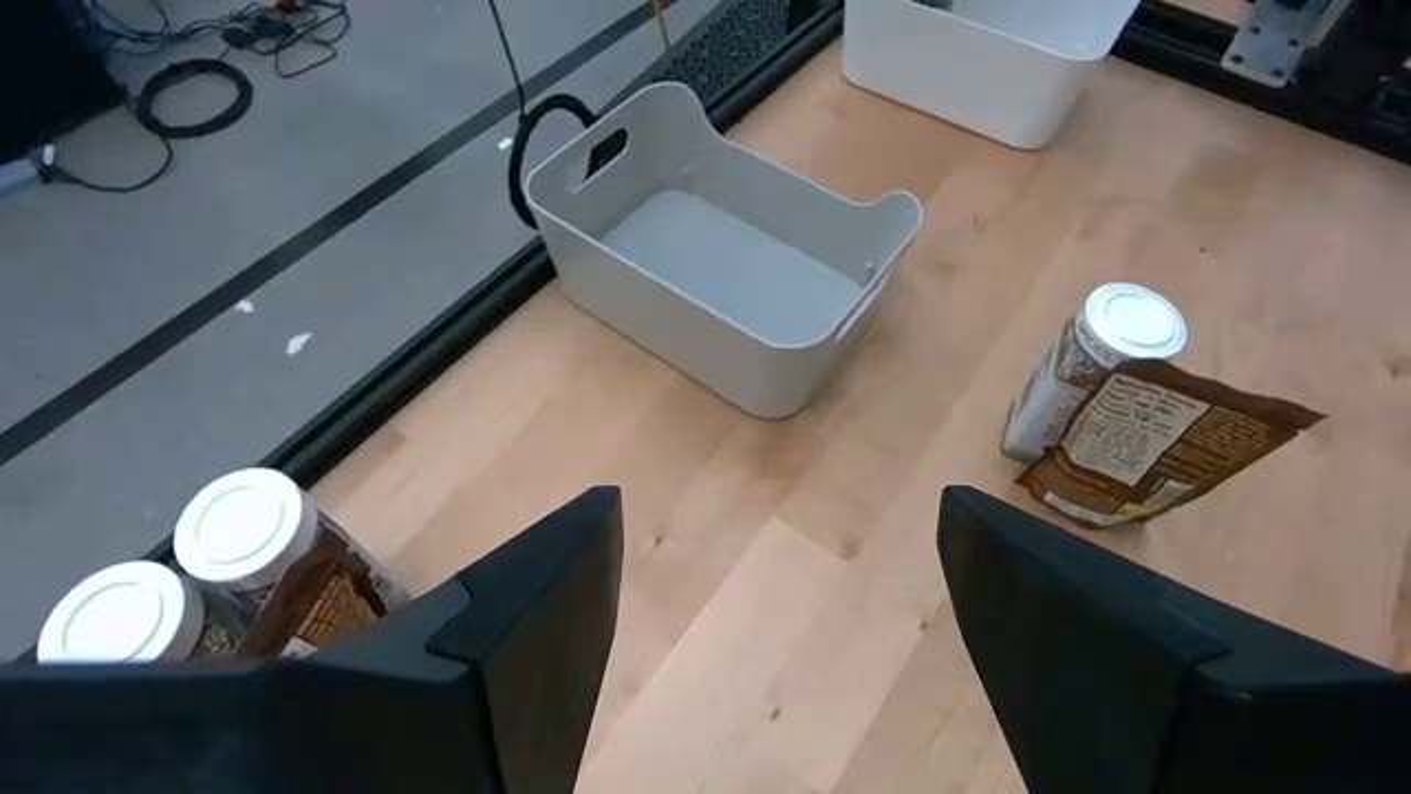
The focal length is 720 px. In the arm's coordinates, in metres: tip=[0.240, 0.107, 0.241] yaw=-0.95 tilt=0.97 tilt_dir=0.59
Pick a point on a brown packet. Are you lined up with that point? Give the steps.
Brown packet: at (1169, 431)
Spot straight below the gripper: (711, 775)
Offset right in the image ≈ 0.197 m
Offset up in the image ≈ 0.122 m
Image right, in the arm's axes = (cos(yaw), sin(yaw)) = (cos(-0.95), sin(-0.95)) = (0.582, -0.813)
Image up, in the arm's axes = (-sin(yaw), cos(yaw)) = (0.813, 0.582)
Move = offset right · image right + offset up · image up = 0.197 · (0.582, -0.813) + 0.122 · (0.813, 0.582) = (0.214, -0.089) m
Goal = tip + move = (0.240, 0.107) + (0.214, -0.089) = (0.454, 0.018) m
Distance to move = √(0.214² + (-0.089)²) = 0.232 m
Lined up (within 0.02 m)? 0.232 ≥ 0.02, so no
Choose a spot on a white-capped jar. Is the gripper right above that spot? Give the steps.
White-capped jar: at (1129, 323)
Spot straight below the gripper: (711, 775)
Offset right in the image ≈ 0.182 m
Offset up in the image ≈ 0.165 m
Image right, in the arm's axes = (cos(yaw), sin(yaw)) = (cos(-0.95), sin(-0.95)) = (0.582, -0.813)
Image up, in the arm's axes = (-sin(yaw), cos(yaw)) = (0.813, 0.582)
Move = offset right · image right + offset up · image up = 0.182 · (0.582, -0.813) + 0.165 · (0.813, 0.582) = (0.240, -0.052) m
Goal = tip + move = (0.240, 0.107) + (0.240, -0.052) = (0.480, 0.055) m
Distance to move = √(0.240² + (-0.052)²) = 0.246 m
Lined up (within 0.02 m)? 0.246 ≥ 0.02, so no
